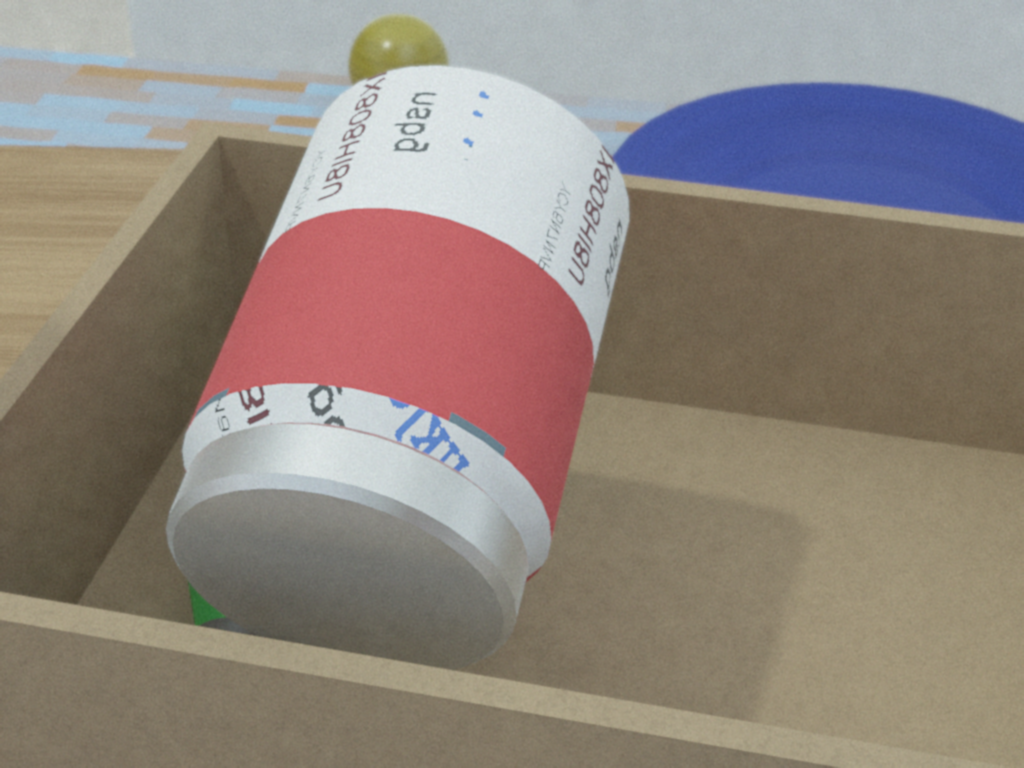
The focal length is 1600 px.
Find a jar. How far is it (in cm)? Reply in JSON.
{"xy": [406, 373], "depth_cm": 29.4}
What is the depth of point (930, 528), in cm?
44.0
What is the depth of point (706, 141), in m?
0.60
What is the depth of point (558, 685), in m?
0.39
